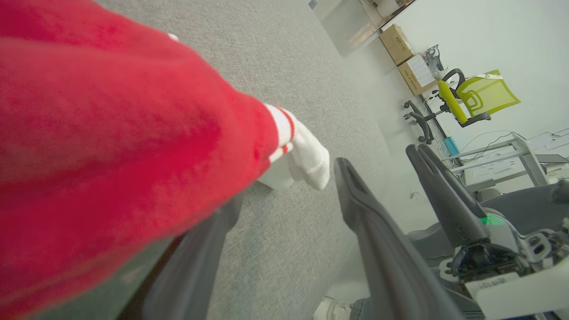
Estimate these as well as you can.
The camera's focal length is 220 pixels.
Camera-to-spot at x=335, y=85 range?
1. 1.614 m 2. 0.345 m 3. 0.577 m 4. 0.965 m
2.

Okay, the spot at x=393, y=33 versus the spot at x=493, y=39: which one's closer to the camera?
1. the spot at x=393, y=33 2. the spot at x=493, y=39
2.

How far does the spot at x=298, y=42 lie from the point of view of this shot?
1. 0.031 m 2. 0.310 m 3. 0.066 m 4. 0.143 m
2.

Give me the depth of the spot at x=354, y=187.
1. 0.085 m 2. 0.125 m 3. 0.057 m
1.

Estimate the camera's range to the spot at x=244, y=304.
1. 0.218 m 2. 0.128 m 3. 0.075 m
2.

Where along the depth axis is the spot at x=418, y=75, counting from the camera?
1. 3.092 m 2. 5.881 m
1.

